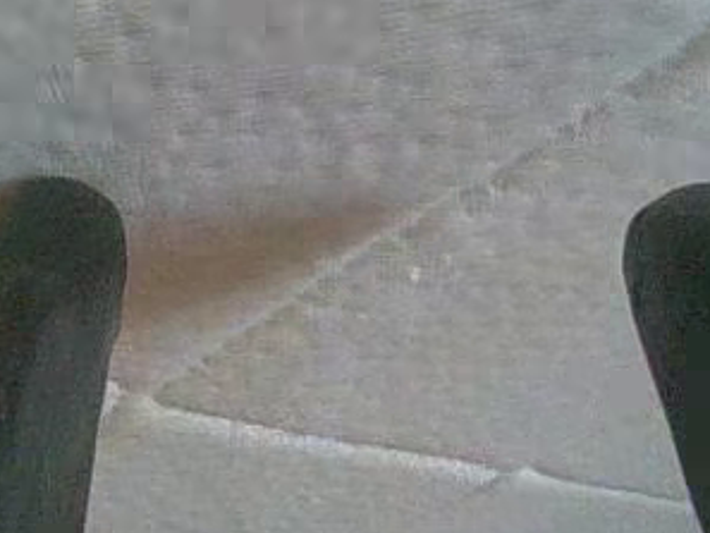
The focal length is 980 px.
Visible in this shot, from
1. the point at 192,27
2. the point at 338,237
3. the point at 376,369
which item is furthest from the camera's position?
the point at 376,369

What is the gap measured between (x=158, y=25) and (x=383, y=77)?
0.025 meters

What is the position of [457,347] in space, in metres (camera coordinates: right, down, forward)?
(0.016, 0.013, 0.158)

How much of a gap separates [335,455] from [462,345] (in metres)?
0.041

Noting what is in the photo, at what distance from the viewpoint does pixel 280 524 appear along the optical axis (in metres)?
0.211

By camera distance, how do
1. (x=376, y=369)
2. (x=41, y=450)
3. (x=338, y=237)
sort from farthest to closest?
(x=376, y=369) → (x=338, y=237) → (x=41, y=450)

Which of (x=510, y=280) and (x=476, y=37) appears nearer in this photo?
(x=476, y=37)

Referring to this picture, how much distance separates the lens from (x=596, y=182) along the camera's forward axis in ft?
0.415

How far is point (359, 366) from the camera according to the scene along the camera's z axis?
0.157 meters

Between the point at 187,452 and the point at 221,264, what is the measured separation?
0.057 metres

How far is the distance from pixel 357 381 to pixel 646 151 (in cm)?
6.2

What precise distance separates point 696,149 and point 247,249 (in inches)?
2.31

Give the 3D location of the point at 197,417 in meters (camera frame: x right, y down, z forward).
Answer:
(-0.026, 0.024, 0.161)

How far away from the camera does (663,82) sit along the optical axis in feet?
0.370

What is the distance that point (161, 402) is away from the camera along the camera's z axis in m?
0.154

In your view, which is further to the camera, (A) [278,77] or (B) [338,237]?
(B) [338,237]

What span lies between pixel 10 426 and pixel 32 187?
0.135 ft

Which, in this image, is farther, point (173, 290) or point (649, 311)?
point (173, 290)

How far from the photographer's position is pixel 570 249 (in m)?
0.139

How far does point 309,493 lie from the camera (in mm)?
199

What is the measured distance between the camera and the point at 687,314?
89 millimetres

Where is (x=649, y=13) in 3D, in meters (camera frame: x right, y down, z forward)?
(0.031, -0.027, 0.103)

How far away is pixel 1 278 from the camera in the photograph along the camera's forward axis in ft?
0.264
